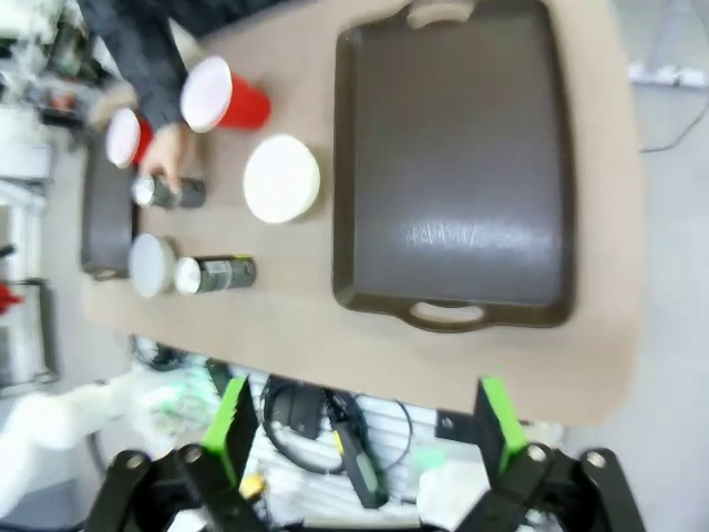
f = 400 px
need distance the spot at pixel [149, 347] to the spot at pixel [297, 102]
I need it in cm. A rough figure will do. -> The Euclidean distance from the spot at pixel [149, 347] to the spot at pixel [297, 102] measures 72 cm.
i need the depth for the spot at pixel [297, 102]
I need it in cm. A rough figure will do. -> The range from the camera to the spot at pixel [297, 102] is 54 cm.
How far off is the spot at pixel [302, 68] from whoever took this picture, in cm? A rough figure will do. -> The spot at pixel [302, 68] is at a depth of 53 cm.
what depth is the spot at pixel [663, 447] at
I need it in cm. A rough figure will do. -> The camera is separated from the spot at pixel [663, 447] by 88 cm.
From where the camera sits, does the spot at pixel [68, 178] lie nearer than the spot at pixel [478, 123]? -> Nope.
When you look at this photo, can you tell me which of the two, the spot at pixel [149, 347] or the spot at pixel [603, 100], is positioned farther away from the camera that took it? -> Depth comparison of the spot at pixel [149, 347] and the spot at pixel [603, 100]: the farther is the spot at pixel [149, 347].
